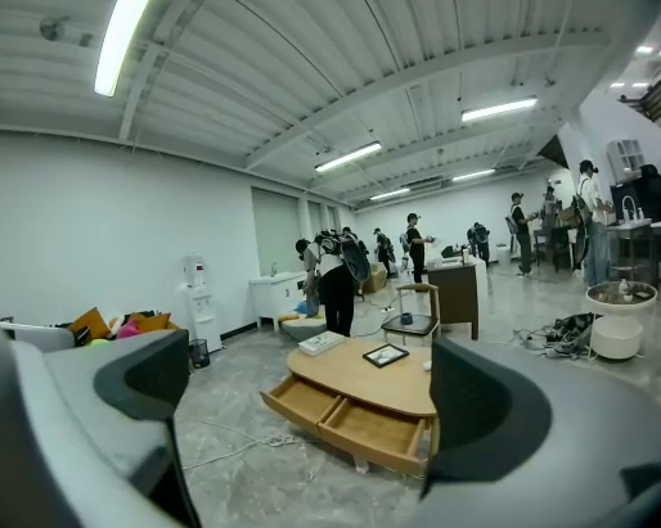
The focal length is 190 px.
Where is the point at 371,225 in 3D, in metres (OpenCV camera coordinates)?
(1.228, -1.143, 5.759)

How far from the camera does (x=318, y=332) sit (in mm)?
2386

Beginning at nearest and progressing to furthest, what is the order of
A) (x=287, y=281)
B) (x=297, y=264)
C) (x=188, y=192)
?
1. (x=188, y=192)
2. (x=287, y=281)
3. (x=297, y=264)

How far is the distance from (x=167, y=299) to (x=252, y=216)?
196.0cm

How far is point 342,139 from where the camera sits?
2842 millimetres

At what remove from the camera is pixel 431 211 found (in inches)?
210.35

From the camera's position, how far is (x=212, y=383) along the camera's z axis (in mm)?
1479

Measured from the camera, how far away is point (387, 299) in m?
3.904

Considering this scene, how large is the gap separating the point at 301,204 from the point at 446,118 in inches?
139.09

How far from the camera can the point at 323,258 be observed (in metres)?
2.168

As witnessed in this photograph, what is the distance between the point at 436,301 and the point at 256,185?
343.1 cm

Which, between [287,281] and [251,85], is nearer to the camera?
[251,85]

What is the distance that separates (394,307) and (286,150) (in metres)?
3.269

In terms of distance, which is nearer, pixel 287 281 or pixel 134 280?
pixel 134 280

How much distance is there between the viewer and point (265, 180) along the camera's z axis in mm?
3562

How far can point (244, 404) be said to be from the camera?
4.125 ft

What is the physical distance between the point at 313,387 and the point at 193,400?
43.64 inches

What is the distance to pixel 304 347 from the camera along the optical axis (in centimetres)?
122.5

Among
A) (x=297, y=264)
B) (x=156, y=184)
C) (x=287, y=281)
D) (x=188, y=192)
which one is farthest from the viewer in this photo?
(x=297, y=264)

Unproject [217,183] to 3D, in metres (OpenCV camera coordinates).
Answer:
(-1.792, -1.284, 2.640)

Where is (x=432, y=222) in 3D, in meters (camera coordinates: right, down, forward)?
(3.024, -1.152, 5.389)

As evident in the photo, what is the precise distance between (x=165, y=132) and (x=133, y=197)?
0.947 meters

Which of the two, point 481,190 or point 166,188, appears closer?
point 166,188
